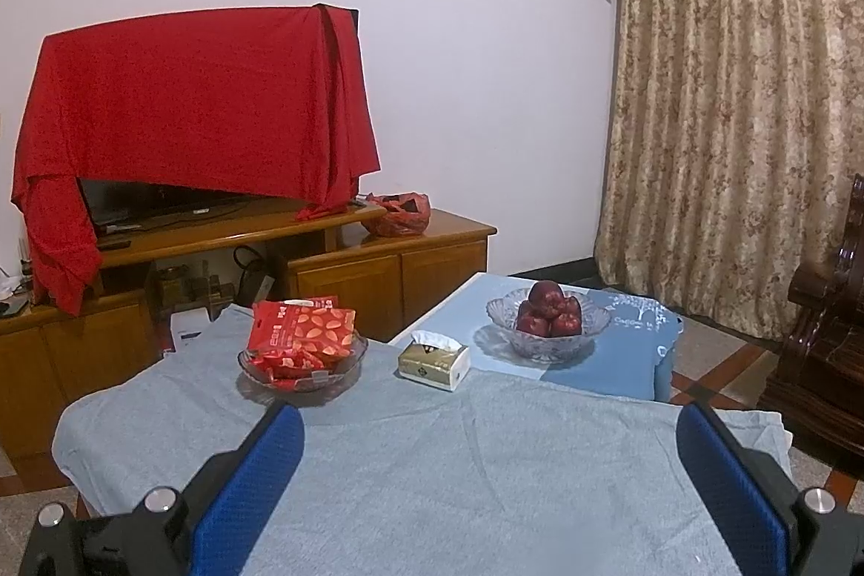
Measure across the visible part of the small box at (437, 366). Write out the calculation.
True size: about 13.6 cm
Edge pixels: (398, 364), (468, 369)
Size in the image = sqrt((468 - 398)^2 + (369 - 364)^2) = 70 px
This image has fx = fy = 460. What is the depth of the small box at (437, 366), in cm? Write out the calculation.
Distance = focal length * true size / size in the image = 460 * 13.6 / 70 = 89.4 cm
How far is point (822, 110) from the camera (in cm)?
165.5
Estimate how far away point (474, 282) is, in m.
1.40
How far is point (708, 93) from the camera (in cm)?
215.3
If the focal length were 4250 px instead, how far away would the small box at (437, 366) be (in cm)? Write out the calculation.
Distance = focal length * true size / size in the image = 4250 * 13.6 / 70 = 825.7 cm
